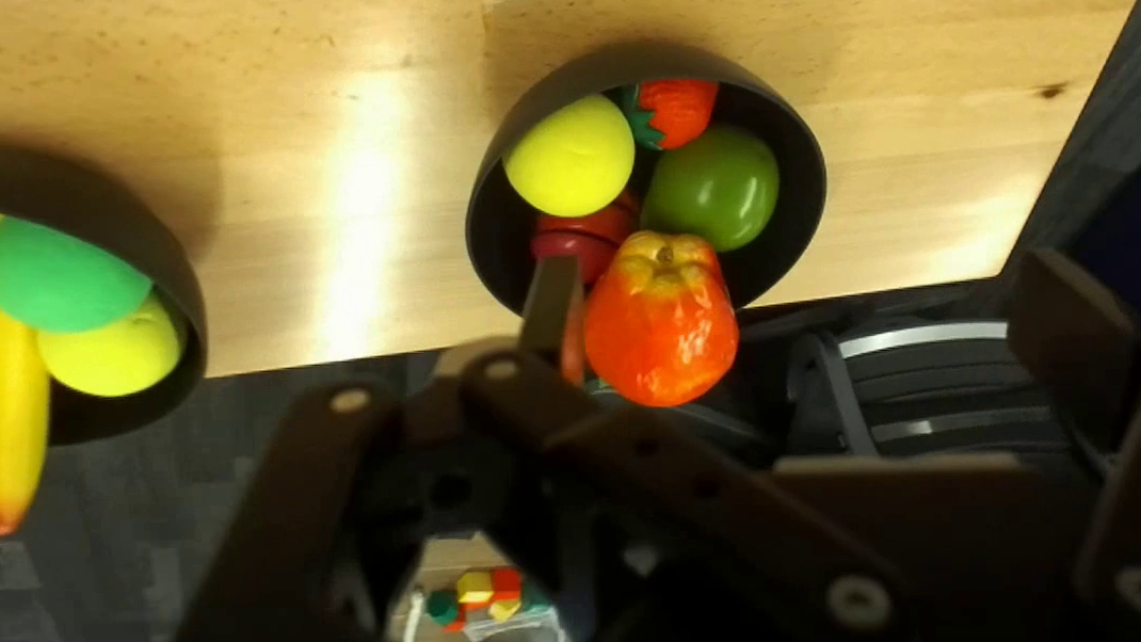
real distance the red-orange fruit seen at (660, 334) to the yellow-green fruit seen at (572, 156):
9 centimetres
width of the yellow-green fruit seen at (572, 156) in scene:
6 centimetres
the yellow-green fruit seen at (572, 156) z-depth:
34 centimetres
